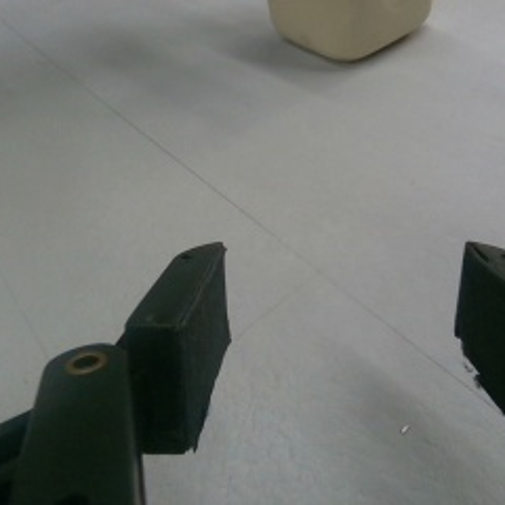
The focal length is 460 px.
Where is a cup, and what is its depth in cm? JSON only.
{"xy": [348, 24], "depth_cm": 24.2}
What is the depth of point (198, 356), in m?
0.079
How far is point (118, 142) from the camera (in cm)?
24.2
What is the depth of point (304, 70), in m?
0.268
